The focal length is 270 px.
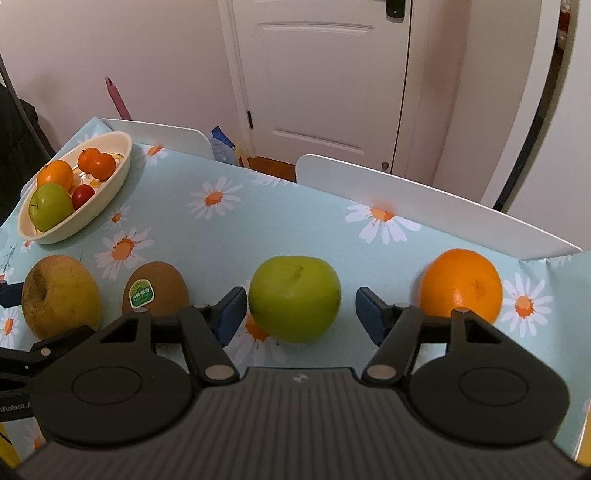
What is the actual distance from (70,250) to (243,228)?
203mm

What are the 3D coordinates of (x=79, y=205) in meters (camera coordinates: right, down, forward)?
(-0.243, -0.024, 0.233)

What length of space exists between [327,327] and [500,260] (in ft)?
0.54

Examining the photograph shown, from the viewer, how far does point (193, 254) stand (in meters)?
0.21

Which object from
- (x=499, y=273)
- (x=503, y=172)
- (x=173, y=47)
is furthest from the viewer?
(x=173, y=47)

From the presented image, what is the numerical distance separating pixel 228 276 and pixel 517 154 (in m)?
0.28

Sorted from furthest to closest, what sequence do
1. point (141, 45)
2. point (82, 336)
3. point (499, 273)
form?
point (141, 45) > point (499, 273) > point (82, 336)

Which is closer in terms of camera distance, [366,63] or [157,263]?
[157,263]

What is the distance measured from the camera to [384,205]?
220 mm

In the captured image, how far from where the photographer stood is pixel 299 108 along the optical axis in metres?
1.19

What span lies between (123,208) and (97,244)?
5.1 cm

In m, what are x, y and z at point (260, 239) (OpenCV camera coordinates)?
(-0.030, 0.010, 0.217)

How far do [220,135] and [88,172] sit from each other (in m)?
1.06

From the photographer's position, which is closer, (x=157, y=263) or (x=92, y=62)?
(x=157, y=263)

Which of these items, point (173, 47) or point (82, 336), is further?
point (173, 47)

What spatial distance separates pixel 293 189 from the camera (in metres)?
0.25

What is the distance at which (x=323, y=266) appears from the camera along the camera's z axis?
13.4 centimetres

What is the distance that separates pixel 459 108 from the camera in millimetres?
636

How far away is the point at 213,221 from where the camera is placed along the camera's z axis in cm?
23.2

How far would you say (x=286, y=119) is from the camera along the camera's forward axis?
1.28 metres

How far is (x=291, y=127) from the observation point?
130.6 centimetres

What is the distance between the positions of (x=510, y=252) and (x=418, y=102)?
0.93 metres

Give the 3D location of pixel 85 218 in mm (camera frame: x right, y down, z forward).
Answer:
(-222, -9, 222)
